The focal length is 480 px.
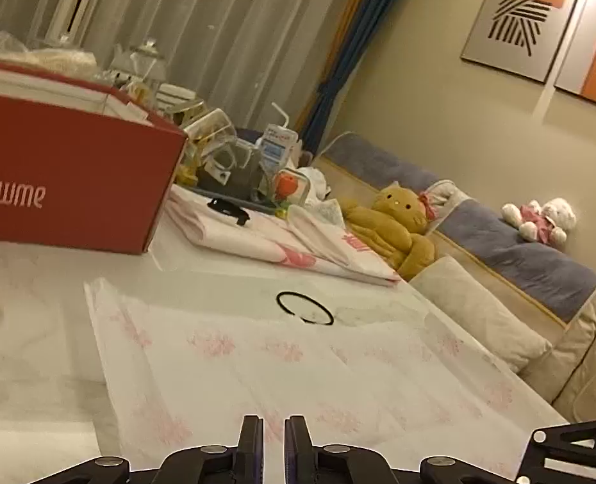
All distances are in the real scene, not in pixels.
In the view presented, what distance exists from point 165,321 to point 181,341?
0.073ft

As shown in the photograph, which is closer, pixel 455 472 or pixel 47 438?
pixel 455 472

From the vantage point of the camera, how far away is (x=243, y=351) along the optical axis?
0.993ft

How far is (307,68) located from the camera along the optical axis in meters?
2.539

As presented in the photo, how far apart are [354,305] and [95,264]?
26.3 cm

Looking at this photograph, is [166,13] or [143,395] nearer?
[143,395]

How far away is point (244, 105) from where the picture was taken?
2470 millimetres

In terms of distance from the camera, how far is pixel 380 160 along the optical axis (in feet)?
7.202

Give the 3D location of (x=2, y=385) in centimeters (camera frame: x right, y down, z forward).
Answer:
(-13.5, 6.1, 18.0)

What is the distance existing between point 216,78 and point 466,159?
4.187 ft

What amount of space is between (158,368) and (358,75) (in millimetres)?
2683

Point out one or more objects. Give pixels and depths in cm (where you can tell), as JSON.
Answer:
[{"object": "bag", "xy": [307, 374], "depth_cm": 31.1}, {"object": "black ring", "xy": [304, 308]}, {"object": "sofa", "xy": [562, 266], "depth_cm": 143.6}]

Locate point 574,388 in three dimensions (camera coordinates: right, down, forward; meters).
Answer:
(0.852, 0.415, 1.235)

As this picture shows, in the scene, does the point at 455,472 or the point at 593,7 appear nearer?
the point at 455,472

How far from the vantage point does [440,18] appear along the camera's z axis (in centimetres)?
228.2

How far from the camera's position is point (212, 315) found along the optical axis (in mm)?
334

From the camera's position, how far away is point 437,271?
159.8 centimetres

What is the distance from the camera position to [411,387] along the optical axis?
35.9 cm
